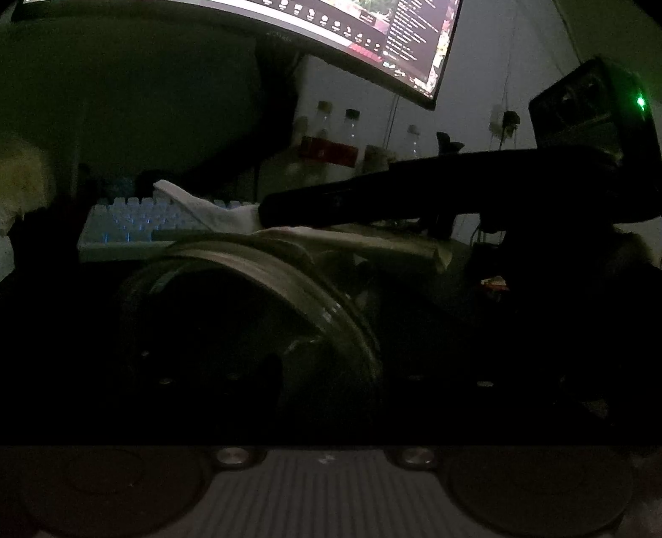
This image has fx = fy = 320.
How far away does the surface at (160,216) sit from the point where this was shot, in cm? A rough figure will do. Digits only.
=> 31
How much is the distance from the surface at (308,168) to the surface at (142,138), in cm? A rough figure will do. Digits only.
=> 35
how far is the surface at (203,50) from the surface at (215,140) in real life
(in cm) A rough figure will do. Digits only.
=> 18
